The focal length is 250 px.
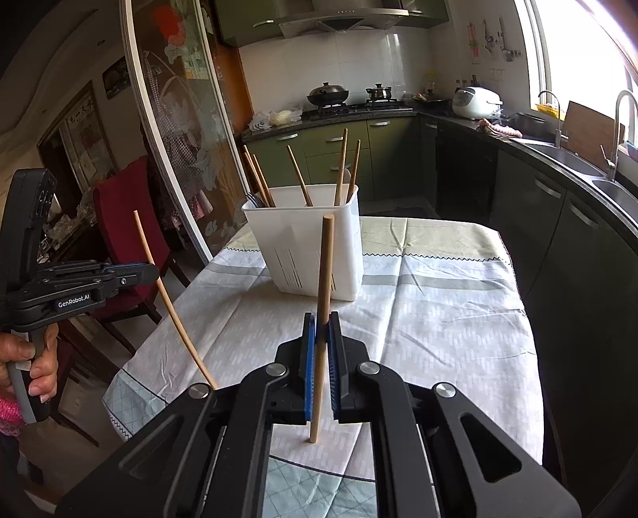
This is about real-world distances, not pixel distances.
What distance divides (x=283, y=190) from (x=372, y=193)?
1.65 metres

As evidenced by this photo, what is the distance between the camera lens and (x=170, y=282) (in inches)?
67.43

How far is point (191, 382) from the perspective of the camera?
0.29m

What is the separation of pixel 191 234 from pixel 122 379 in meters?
0.70

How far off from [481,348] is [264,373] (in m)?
0.29

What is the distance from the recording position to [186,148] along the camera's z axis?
0.88 metres

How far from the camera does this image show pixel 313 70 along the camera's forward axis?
5.331 feet

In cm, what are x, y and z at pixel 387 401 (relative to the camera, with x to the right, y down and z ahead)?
(2.1, 4.1, 6.3)

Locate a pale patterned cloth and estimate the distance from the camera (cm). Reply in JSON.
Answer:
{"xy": [439, 319], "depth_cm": 29.7}

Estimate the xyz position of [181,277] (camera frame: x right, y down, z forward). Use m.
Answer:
(-0.838, 0.091, 1.354)

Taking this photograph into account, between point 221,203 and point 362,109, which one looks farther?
point 362,109

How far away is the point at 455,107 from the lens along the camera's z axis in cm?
109.8

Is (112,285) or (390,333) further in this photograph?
(390,333)

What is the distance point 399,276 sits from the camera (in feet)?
1.23

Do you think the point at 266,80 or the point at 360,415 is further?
the point at 266,80

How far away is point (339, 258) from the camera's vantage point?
0.993 feet

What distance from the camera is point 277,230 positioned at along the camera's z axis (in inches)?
11.99

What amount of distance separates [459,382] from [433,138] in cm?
155.4
